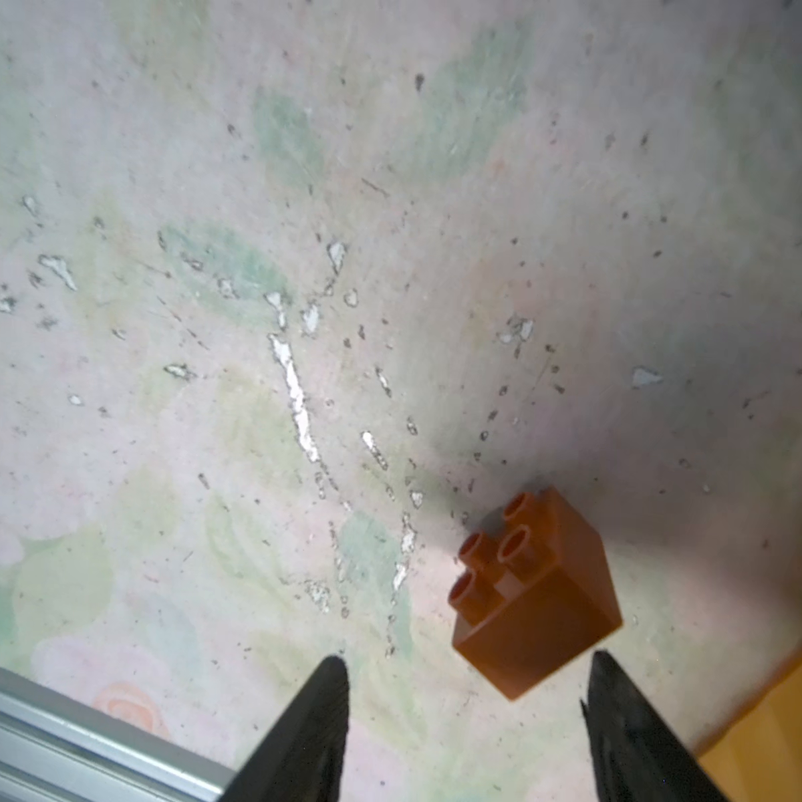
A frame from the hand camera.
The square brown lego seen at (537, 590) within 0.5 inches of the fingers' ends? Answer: no
